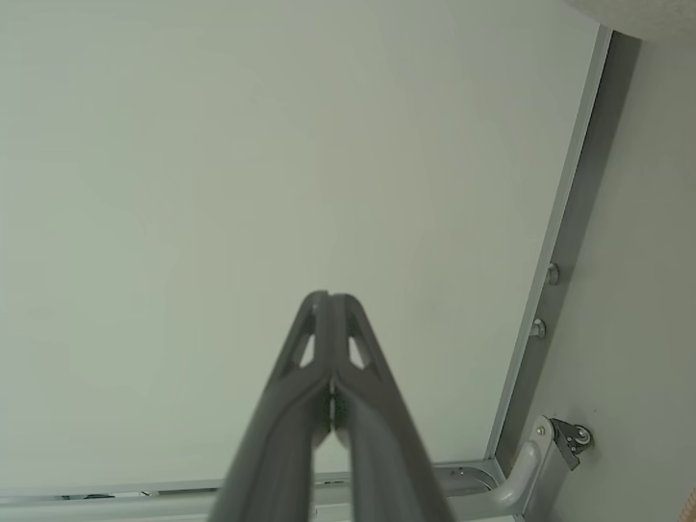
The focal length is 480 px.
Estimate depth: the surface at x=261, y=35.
568 mm.
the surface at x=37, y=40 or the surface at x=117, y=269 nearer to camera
The surface at x=37, y=40.
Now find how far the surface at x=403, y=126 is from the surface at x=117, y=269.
453 mm.
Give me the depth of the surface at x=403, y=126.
643 mm.
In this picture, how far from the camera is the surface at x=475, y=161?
679 mm.
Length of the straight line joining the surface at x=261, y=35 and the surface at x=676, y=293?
602 mm.
